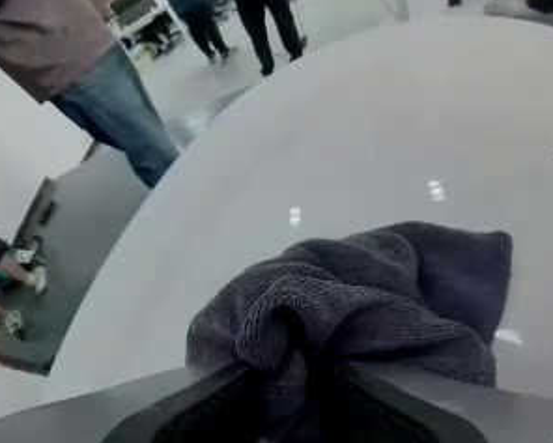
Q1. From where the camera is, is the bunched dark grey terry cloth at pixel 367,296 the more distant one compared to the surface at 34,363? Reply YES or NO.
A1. NO

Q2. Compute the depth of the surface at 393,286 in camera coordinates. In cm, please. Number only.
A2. 10.1

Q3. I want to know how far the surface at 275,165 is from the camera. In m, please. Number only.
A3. 0.193

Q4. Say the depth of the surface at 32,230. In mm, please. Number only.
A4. 2180

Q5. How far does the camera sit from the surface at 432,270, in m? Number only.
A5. 0.109

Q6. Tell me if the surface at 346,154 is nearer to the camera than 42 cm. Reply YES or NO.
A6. YES

